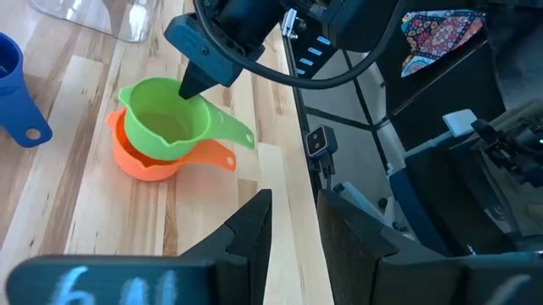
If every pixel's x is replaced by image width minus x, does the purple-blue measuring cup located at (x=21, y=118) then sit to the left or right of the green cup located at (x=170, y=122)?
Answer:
right
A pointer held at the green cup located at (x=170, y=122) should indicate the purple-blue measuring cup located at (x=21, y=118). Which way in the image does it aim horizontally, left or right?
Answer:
left
